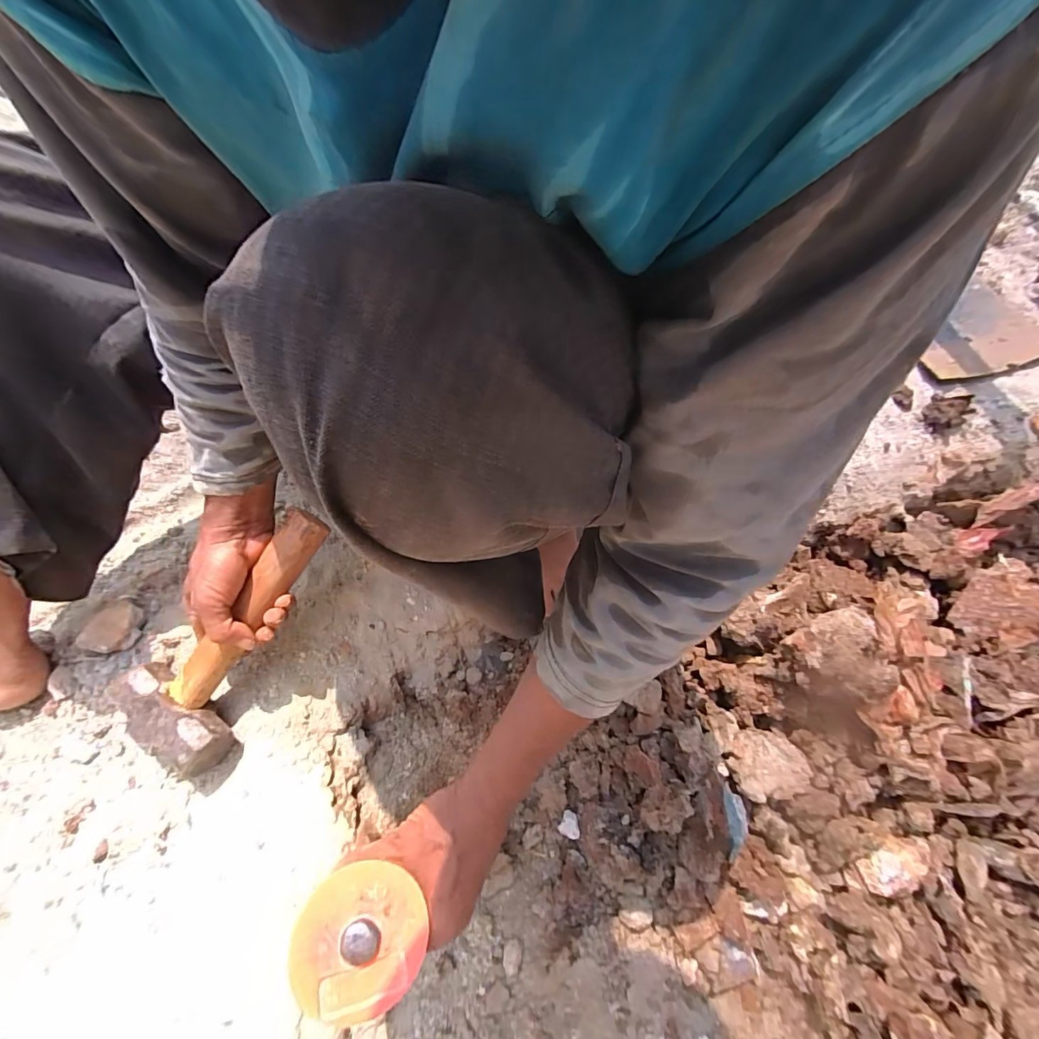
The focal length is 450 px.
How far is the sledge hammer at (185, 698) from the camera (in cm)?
42.0
